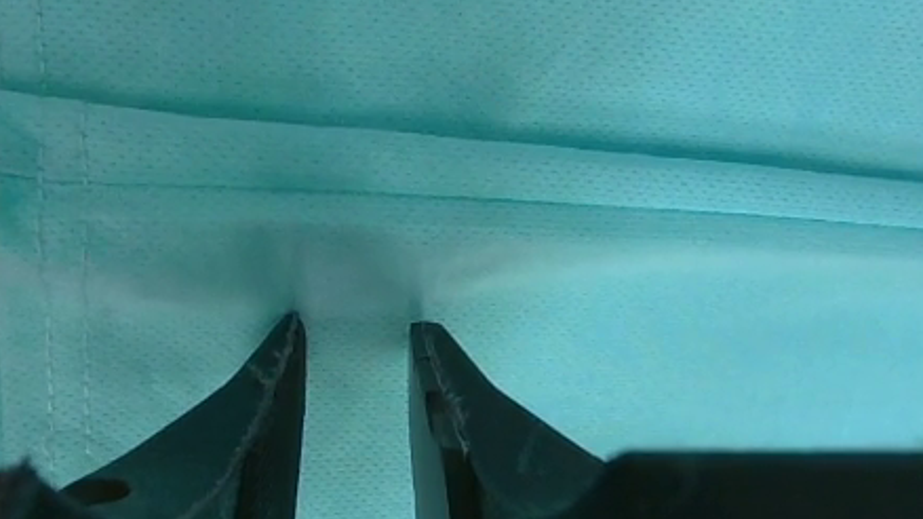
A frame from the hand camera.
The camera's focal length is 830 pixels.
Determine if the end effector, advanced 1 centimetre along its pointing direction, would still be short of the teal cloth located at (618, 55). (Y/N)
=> Y.
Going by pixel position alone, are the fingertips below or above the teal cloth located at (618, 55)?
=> Below.
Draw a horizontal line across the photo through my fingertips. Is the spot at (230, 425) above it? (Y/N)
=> N.
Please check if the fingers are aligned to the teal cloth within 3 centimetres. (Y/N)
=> N.
